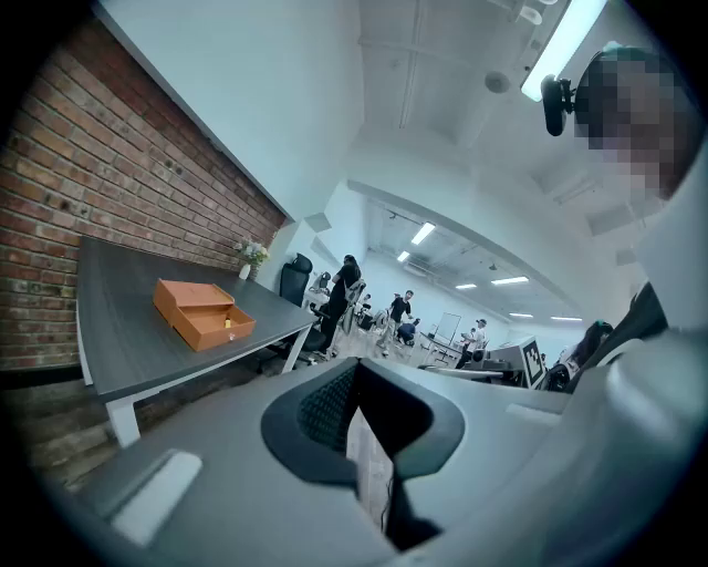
* **lens-to-box located at column 204, row 312 distance:** 0.41 m.
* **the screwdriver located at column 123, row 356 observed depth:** Screwdriver not found.
